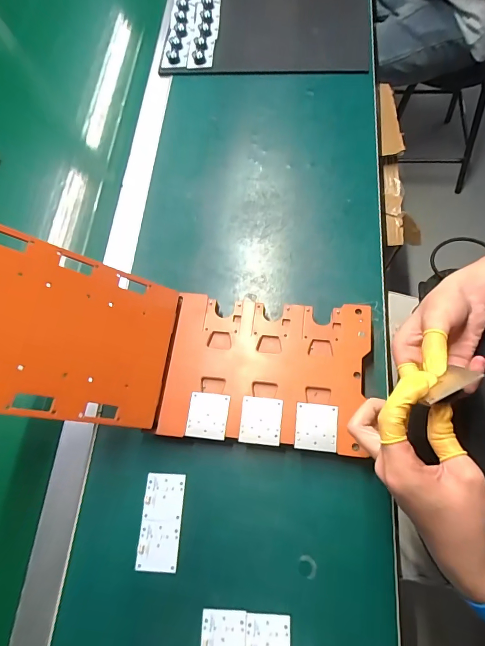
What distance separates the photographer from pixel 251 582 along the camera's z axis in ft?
1.245

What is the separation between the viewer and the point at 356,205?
0.498 meters

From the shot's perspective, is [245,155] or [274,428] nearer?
[274,428]

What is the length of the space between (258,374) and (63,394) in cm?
19.6

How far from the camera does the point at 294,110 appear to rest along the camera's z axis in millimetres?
558

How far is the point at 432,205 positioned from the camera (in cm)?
128.6

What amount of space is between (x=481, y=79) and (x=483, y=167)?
428mm

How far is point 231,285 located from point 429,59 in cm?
81.7

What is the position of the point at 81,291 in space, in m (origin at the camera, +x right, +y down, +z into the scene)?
(-0.160, -0.033, 0.371)

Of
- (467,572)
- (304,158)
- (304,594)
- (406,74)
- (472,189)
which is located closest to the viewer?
(467,572)

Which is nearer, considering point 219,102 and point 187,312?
point 187,312

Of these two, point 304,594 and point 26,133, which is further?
point 26,133

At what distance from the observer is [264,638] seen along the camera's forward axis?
1.187ft

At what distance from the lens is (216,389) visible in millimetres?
414

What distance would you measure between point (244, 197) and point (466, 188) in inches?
45.34

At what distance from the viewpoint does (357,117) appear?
54.3 centimetres

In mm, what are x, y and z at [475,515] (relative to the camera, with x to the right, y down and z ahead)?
(159, 131, 236)

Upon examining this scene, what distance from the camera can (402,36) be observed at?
0.779 m

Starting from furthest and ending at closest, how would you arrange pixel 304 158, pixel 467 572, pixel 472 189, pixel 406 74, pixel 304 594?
1. pixel 472 189
2. pixel 406 74
3. pixel 304 158
4. pixel 304 594
5. pixel 467 572

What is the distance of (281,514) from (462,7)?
3.472 ft

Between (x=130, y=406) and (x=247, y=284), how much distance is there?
0.691 ft

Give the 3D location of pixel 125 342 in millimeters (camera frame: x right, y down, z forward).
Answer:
(-123, 19, 391)

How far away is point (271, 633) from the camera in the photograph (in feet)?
1.190
